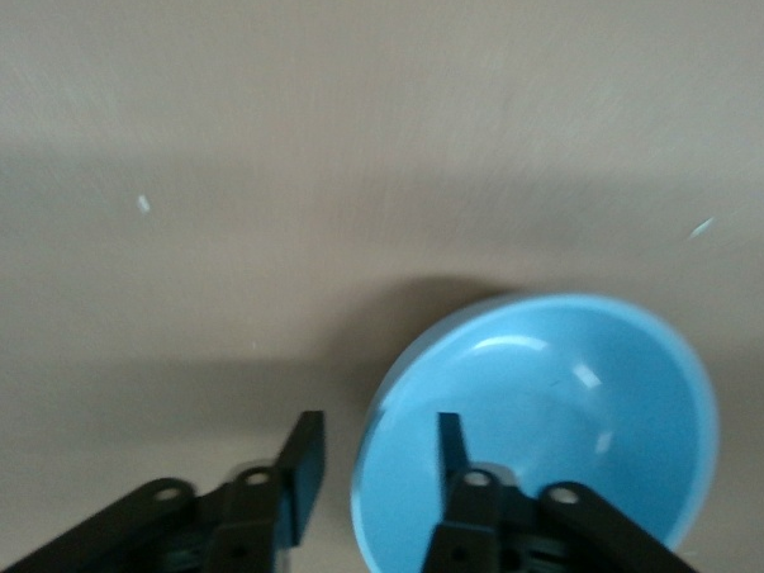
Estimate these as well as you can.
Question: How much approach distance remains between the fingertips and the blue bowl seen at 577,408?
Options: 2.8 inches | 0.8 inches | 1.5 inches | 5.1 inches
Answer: 1.5 inches

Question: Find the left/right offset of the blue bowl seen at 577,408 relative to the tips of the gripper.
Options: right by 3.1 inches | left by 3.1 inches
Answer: right by 3.1 inches

